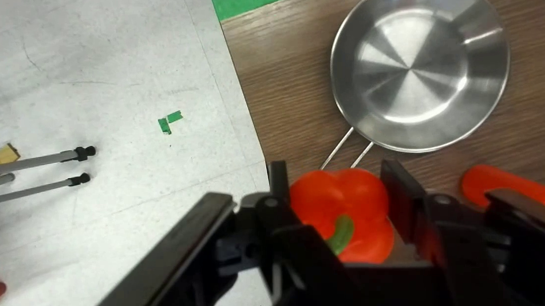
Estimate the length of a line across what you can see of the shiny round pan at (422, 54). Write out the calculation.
Physical span ≈ 13.8 cm
Edges: (334, 97), (503, 30)
Span in pixels = √((503 − 334)² + (97 − 30)²) = 182 px
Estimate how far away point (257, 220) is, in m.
0.119
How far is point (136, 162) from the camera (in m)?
1.050
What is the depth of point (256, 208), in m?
0.122
